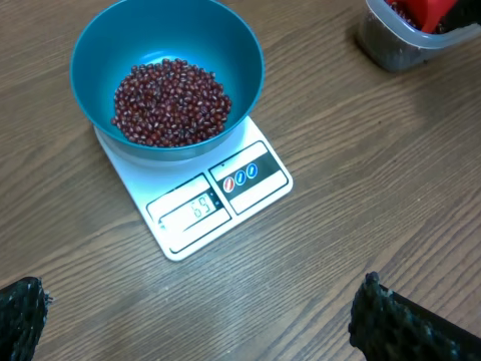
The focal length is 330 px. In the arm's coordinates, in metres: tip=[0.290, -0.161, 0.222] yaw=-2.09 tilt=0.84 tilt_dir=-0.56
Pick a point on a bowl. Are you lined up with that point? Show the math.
Bowl: at (98, 60)
Spot straight below the gripper: (192, 307)
Offset right in the picture ≈ -0.096 m
Offset up in the picture ≈ 0.218 m
Picture right, in the arm's axes = (cos(yaw), sin(yaw)) = (cos(-2.09), sin(-2.09)) = (-0.496, -0.868)
Picture up, in the arm's axes = (-sin(yaw), cos(yaw)) = (0.868, -0.496)
Move = offset right × picture right + offset up × picture up = -0.096 × (-0.496, -0.868) + 0.218 × (0.868, -0.496) = (0.237, -0.025) m
Goal = tip + move = (0.290, -0.161) + (0.237, -0.025) = (0.527, -0.186) m
Length of the move = √(0.237² + (-0.025)²) = 0.238 m
Lined up (within 0.02 m)? 0.238 ≥ 0.02, so no
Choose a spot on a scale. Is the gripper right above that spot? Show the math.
Scale: at (259, 186)
Spot straight below the gripper: (192, 307)
Offset right in the picture ≈ 0.066 m
Offset up in the picture ≈ 0.118 m
Picture right, in the arm's axes = (cos(yaw), sin(yaw)) = (cos(-2.09), sin(-2.09)) = (-0.496, -0.868)
Picture up, in the arm's axes = (-sin(yaw), cos(yaw)) = (0.868, -0.496)
Move = offset right × picture right + offset up × picture up = 0.066 × (-0.496, -0.868) + 0.118 × (0.868, -0.496) = (0.070, -0.116) m
Goal = tip + move = (0.290, -0.161) + (0.070, -0.116) = (0.360, -0.277) m
Length of the move = √(0.070² + (-0.116)²) = 0.135 m
Lined up (within 0.02 m)? 0.135 ≥ 0.02, so no
